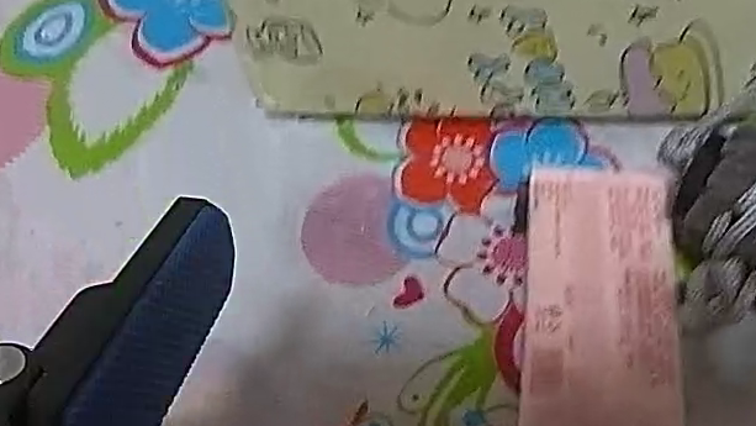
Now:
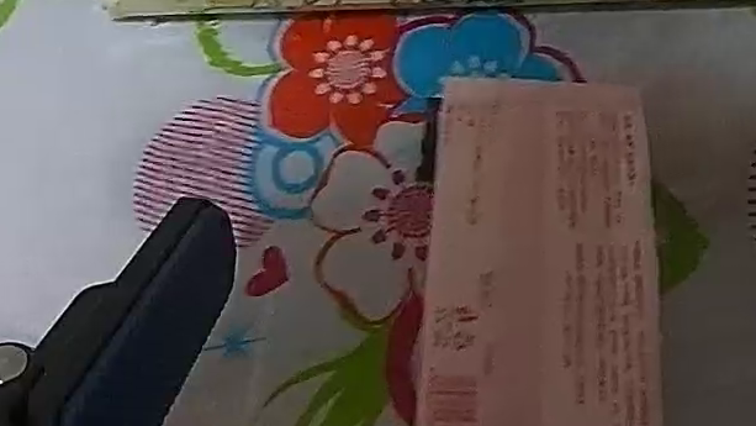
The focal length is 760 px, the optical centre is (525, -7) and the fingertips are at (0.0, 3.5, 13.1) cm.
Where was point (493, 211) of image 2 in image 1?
[569, 251]
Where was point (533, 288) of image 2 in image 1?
[597, 296]
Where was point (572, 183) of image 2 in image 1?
[620, 234]
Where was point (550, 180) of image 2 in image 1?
[605, 232]
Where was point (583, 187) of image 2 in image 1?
[627, 236]
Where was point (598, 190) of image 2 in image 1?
[637, 238]
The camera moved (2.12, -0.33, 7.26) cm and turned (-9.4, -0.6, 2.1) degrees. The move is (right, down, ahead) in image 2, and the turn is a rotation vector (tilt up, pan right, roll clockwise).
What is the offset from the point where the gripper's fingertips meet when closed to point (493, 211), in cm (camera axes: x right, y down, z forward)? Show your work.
In image 1: (569, 251)
Lens distortion: small
Without the rotation = (569, 251) rotated by (9.4, 0.6, -2.1) degrees = (582, 116)
Shift in y = 116 - 211 = -95 px
Pixels from centre = 116 - (-7) = 123 px
Depth = (focal length × move down - pixels from centre × move ahead) / shift = (760 × (-0.33) - 123 × 7.26) / (-95) = (-250.8 - 892.98) / (-95) = -1143.78 / (-95) = 12.0 cm
Right of the camera = (x - centre x) × depth / focal length = (493 - 525) × 12.0 / 760 = -0.5 cm
Down from the camera = (y - centre y) × depth / focal length = (211 - (-7)) × 12.0 / 760 = 3.4 cm
From the fingertips = (right, down, depth) - fingertips = (-0.5, 3.4, 12.0) - (0.0, 3.5, 13.1) = (-0.5, -0.1, -1.1) cm
If I closed now, would that point be between the fingertips? yes
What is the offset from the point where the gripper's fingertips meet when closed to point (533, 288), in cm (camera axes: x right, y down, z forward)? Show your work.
In image 1: (597, 296)
Lens distortion: too large to triangulate
Estimated depth ≈ 11.8 cm
Right of the camera ≈ 0.1 cm
Down from the camera ≈ 4.8 cm
From the fingertips = (right, down, depth) - fingertips = (0.1, 4.8, 11.8) - (0.0, 3.5, 13.1) = (0.1, 1.3, -1.3) cm
If I closed now, would that point be between the fingertips? yes
